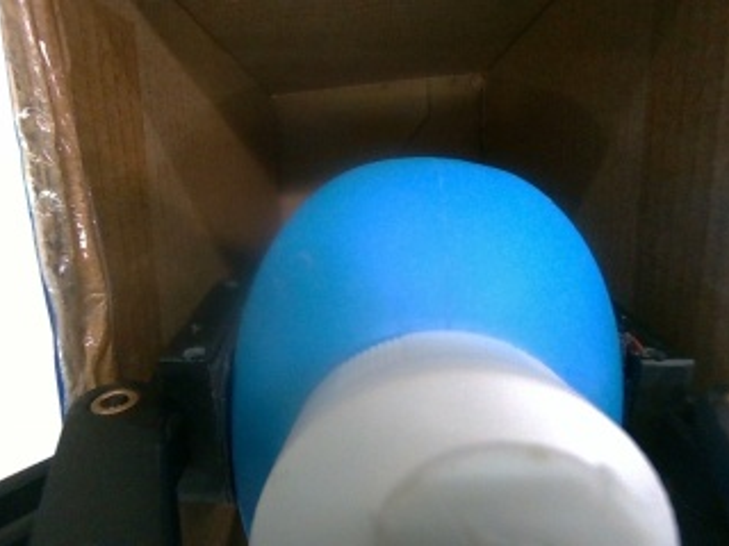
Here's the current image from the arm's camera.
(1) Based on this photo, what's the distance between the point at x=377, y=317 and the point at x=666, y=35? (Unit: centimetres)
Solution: 7.1 centimetres
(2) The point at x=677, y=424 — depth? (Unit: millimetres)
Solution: 70 millimetres
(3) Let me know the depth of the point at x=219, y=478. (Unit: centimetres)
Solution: 7.4 centimetres
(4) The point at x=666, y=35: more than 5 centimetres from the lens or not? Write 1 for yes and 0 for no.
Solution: 1
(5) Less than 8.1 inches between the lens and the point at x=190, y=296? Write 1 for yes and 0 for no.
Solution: 1
